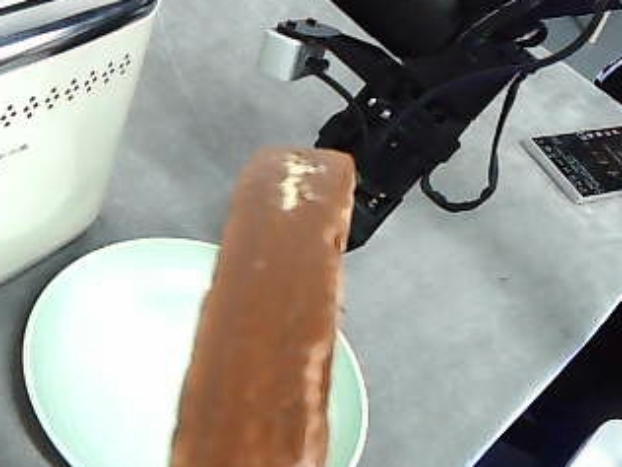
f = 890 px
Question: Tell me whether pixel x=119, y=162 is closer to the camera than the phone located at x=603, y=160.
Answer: yes

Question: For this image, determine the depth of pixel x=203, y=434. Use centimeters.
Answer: 9.2 cm

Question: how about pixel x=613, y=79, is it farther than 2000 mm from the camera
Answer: no

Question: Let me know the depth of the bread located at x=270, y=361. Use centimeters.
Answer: 9.6 cm

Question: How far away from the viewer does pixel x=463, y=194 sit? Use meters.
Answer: 0.763 m

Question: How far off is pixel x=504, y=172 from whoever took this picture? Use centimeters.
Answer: 80.9 cm

